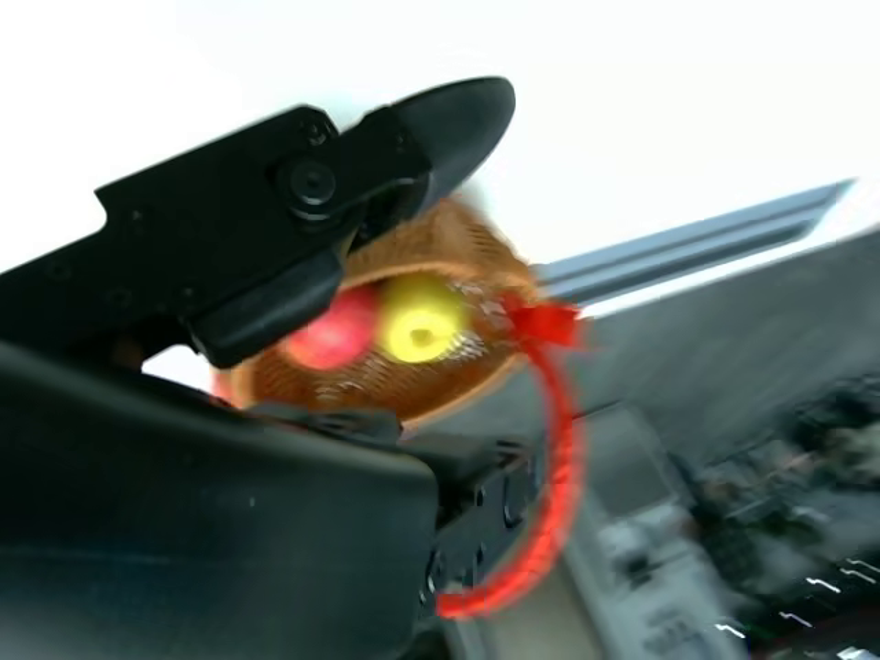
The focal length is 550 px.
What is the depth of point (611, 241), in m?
0.459
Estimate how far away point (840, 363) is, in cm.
290.1
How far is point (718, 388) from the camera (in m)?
2.647
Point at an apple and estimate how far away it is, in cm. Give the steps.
Pixel: (329, 330)
Opposite edges: (302, 365), (378, 303)
Apparent size = √((378 − 302)² + (365 − 303)²) = 98 px
Actual size ≈ 6.3 cm
Distance from the camera = focal length × actual size ÷ apparent size = 550 × 6.3 ÷ 98 = 35.4 cm
